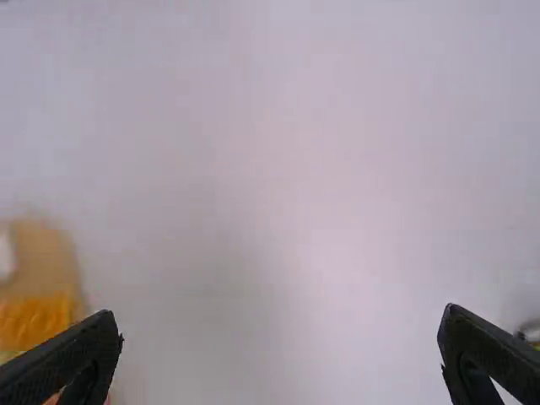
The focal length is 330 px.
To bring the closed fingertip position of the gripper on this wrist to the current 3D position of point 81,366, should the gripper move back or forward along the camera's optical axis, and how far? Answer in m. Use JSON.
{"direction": "back", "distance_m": 0.018}

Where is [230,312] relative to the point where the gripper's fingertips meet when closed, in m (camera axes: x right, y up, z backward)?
(-0.036, -0.047, -0.154)

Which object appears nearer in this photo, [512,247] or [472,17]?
[512,247]

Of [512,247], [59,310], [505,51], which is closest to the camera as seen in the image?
[59,310]

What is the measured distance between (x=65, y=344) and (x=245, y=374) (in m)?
0.20

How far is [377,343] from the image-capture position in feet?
0.83

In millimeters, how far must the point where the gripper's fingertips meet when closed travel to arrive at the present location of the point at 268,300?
162

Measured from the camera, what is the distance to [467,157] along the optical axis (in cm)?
28.1

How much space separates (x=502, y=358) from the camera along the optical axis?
6.9 cm

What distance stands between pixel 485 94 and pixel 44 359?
1.150 ft

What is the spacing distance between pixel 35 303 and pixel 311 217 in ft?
0.69

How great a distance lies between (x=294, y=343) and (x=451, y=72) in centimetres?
27.0

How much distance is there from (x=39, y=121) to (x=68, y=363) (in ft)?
0.87

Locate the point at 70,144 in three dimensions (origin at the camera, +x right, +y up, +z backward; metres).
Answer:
(-0.167, 0.049, -0.263)

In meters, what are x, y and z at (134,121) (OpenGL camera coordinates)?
(-0.118, 0.070, -0.270)

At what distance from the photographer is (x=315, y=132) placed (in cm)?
27.7

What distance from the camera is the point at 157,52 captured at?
28.1cm

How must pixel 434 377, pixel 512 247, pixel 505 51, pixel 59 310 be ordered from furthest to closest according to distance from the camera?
pixel 505 51 → pixel 512 247 → pixel 434 377 → pixel 59 310

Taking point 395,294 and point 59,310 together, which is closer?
point 59,310

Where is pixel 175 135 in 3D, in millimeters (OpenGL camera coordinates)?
(-83, 58, -270)

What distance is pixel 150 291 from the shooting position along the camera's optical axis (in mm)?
248

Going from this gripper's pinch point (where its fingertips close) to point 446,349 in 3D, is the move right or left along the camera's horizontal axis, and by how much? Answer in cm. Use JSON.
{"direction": "right", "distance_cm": 4.7}

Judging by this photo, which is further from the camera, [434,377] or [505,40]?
[505,40]

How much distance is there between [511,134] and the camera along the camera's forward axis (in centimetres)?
28.7

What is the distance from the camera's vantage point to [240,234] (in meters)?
0.26

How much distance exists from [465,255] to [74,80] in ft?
1.16

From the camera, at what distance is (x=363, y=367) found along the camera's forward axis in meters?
0.25
